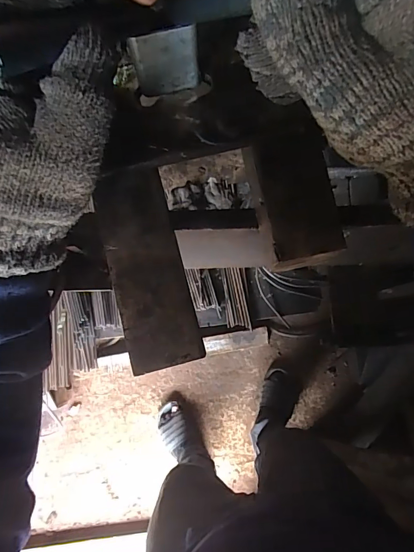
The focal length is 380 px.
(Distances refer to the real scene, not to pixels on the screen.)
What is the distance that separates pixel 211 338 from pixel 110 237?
945 mm

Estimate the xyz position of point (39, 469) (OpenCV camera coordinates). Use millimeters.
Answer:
(-523, 602, 1184)

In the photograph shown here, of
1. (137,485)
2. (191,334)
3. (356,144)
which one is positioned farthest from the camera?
(137,485)

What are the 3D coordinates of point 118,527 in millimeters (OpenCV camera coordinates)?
(-273, 778, 1175)

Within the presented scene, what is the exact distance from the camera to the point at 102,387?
48.22 inches

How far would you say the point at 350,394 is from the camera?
116.2cm

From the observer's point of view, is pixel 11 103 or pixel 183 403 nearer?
pixel 11 103

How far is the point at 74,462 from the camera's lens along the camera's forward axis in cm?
120.0

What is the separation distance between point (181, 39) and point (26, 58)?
9.8cm

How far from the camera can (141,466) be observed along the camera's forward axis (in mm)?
1193

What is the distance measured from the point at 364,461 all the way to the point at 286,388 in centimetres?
28.0

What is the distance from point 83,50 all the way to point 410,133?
144 mm

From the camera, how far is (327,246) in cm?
25.9

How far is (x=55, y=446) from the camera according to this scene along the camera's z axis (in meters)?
1.198

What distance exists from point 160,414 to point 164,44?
3.705 feet

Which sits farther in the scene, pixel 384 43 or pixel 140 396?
pixel 140 396

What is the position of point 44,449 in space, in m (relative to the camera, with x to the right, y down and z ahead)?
(-0.510, 0.542, 1.189)

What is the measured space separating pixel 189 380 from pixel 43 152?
1.118 m

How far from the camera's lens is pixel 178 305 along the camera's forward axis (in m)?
0.258

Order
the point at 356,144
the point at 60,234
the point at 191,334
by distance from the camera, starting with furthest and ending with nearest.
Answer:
the point at 191,334 → the point at 60,234 → the point at 356,144

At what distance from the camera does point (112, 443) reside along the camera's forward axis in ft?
3.972

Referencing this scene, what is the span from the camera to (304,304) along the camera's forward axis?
85.9cm

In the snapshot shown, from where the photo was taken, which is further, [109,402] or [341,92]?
[109,402]
